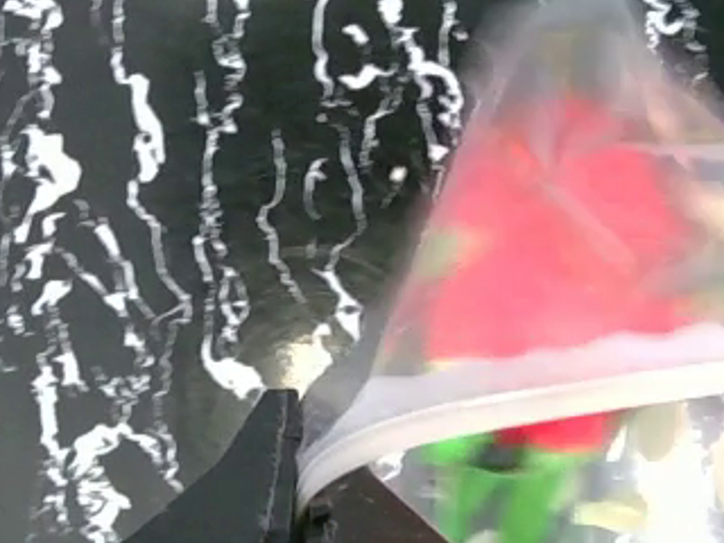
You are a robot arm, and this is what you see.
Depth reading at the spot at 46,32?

438 millimeters

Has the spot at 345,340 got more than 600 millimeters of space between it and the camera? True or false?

false

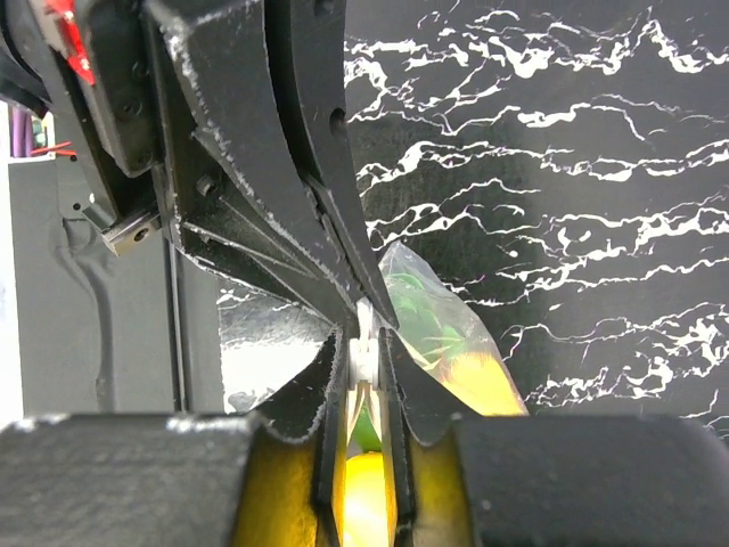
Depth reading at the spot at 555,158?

397 millimeters

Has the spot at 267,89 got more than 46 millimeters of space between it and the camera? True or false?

true

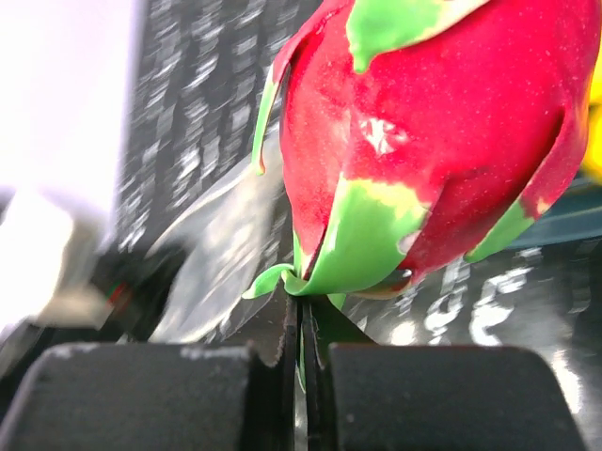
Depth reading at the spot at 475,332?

321 millimeters

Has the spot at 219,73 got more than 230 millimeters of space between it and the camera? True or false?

true

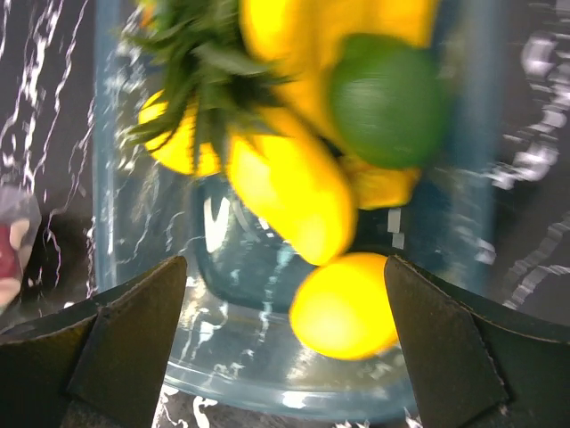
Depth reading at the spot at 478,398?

77 millimeters

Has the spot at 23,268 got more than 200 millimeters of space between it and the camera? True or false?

true

